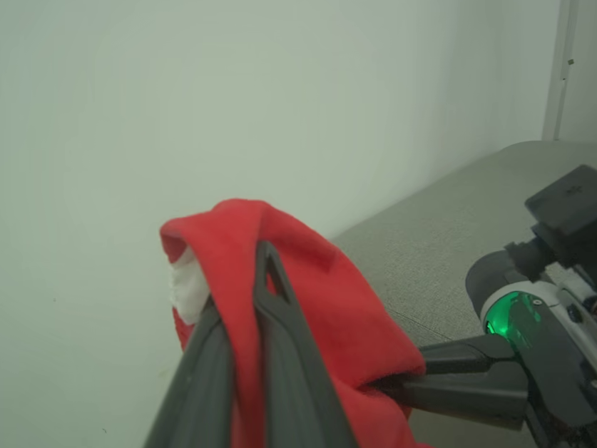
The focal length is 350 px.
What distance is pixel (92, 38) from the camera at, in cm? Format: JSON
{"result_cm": 39.9}
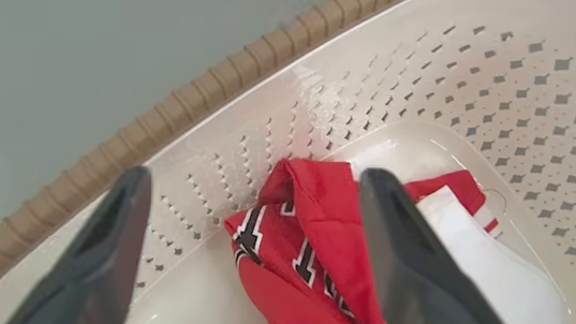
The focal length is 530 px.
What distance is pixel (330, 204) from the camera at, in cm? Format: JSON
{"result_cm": 25.5}
